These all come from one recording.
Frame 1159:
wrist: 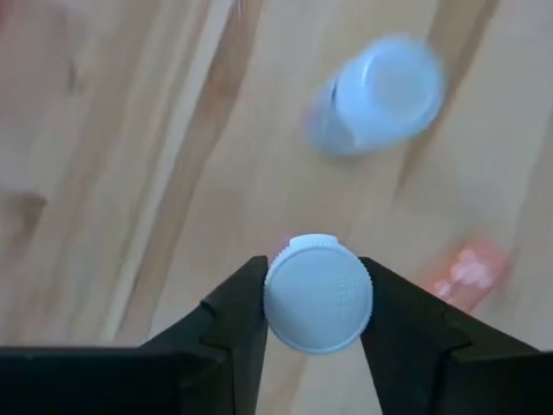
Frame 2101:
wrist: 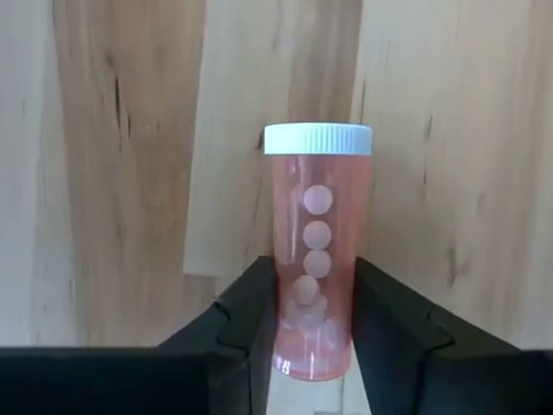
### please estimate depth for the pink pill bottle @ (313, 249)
9.2 cm.

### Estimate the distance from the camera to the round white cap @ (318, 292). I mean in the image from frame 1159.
8.5 cm.

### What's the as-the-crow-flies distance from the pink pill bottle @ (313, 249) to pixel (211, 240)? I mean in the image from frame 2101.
3.5 cm.

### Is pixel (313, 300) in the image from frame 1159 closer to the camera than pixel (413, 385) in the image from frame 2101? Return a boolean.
False

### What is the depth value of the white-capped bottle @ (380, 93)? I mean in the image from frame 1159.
11.7 cm.

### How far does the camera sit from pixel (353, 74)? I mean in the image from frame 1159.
12.1 cm.

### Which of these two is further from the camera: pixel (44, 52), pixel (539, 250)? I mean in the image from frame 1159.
Pixel (539, 250).

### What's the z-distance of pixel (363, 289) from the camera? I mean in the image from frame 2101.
8.7 cm.

